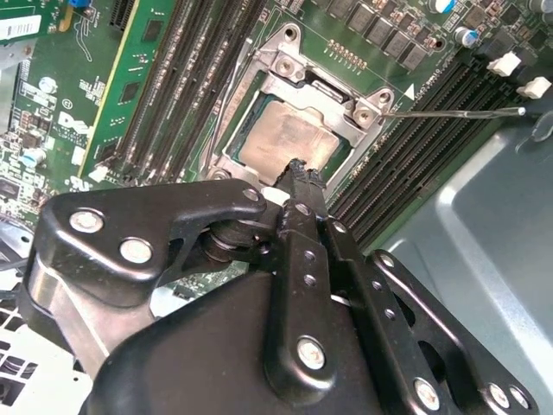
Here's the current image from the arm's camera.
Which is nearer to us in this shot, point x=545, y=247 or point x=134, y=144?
point x=545, y=247
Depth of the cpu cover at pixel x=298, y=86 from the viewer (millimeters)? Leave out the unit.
164
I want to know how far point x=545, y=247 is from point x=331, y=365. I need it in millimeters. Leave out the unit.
126
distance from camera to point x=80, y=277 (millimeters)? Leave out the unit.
65
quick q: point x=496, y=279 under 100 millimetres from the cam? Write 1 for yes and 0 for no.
0
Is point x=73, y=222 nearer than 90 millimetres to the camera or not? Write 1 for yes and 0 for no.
1
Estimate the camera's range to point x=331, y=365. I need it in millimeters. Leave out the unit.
62
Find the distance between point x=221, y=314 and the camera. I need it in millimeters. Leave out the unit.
69
